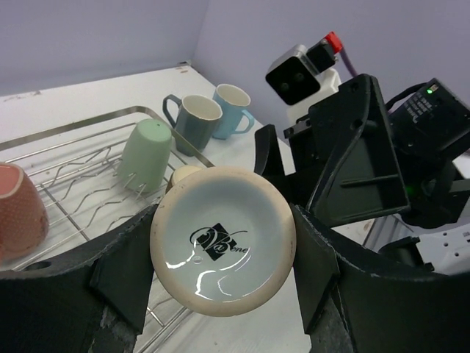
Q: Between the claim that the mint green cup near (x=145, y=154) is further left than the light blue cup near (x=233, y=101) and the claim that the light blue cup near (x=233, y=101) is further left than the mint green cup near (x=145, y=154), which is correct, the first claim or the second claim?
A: the first claim
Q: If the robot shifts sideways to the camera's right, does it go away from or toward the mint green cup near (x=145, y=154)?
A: away from
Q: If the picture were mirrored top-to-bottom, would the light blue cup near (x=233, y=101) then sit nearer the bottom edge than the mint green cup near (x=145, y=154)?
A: yes
